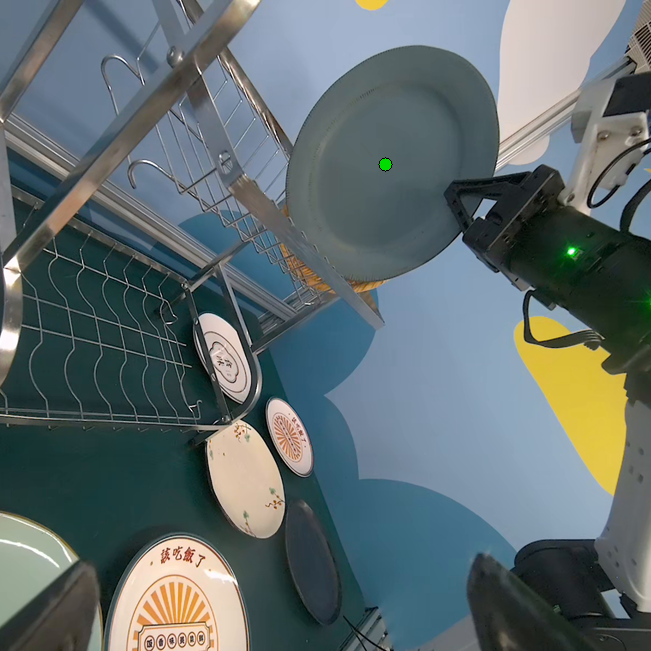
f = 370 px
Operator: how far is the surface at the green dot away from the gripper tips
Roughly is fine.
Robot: roughly 14in
